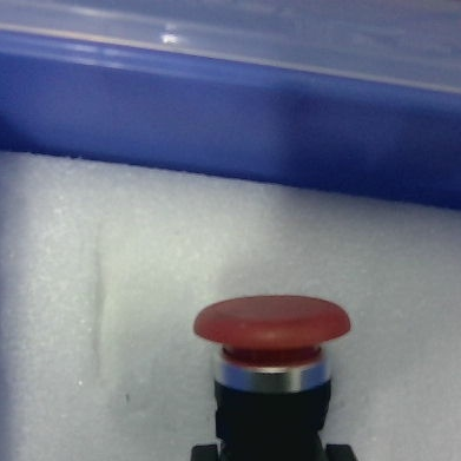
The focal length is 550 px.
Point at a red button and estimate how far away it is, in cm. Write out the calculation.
Location: (265, 329)
Opposite edges: (195, 329), (349, 329)
Size in pixels = 349 - 195 = 154 px
Physical size: about 4.0 cm
Distance from the camera = focal length * physical size / size in pixels = 550 * 4.0 / 154 = 14.3 cm
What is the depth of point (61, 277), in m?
0.160
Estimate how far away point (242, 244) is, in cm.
16.2
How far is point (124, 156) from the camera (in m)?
0.156
